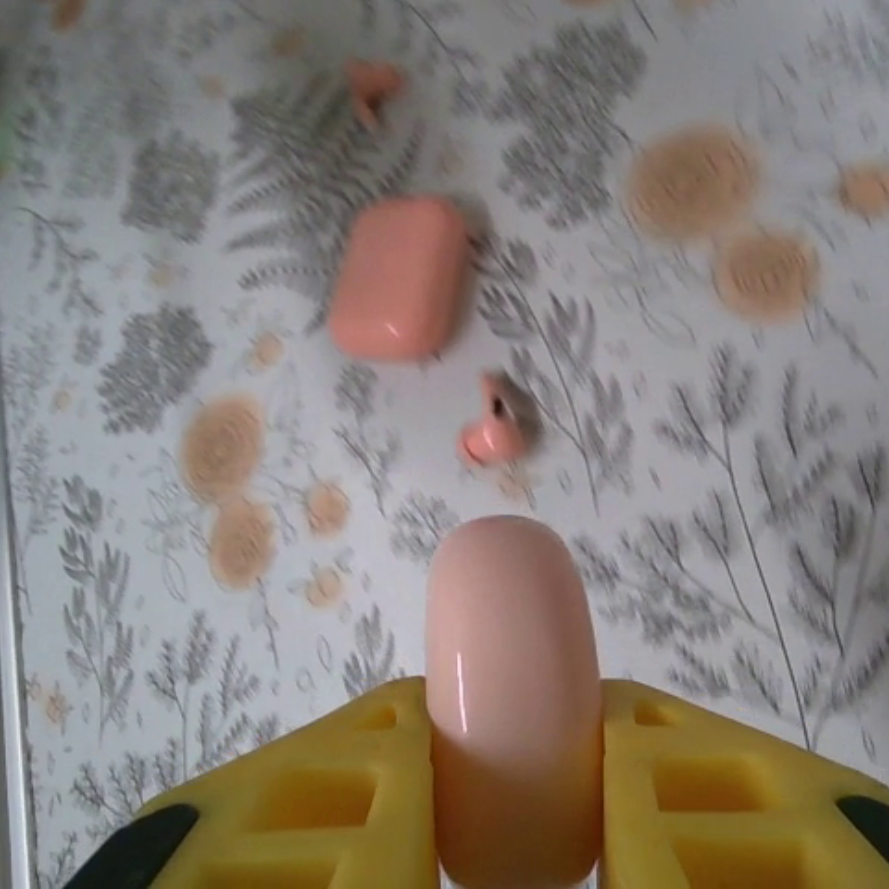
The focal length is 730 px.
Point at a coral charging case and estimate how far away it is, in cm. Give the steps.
Position in the image: (395, 300)
Opposite edges: (383, 360), (417, 197)
Size in the image = √((417 − 383)² + (360 − 197)²) = 167 px
True size ≈ 5.8 cm
Distance = focal length × true size ÷ size in the image = 730 × 5.8 ÷ 167 = 25.4 cm
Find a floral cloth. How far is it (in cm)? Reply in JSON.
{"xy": [782, 291], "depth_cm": 21.2}
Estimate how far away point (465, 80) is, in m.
0.281
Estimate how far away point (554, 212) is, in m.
0.249
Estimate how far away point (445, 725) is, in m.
0.077
